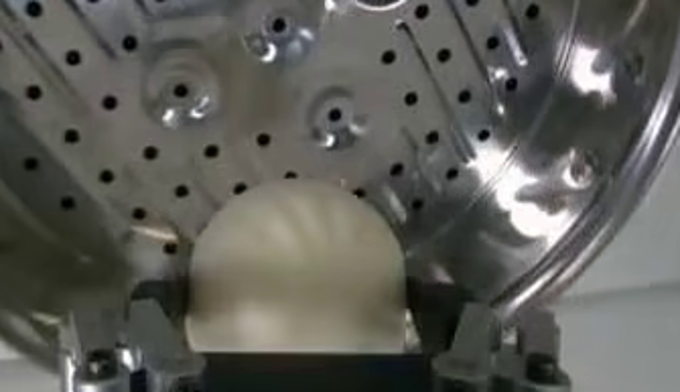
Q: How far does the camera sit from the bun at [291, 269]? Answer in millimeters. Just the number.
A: 233
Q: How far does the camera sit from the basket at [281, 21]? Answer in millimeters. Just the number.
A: 281
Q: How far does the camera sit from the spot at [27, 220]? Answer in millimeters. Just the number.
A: 290
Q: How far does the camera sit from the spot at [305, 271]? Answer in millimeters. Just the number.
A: 233
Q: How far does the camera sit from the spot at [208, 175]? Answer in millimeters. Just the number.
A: 307
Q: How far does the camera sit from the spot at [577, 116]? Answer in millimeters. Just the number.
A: 316
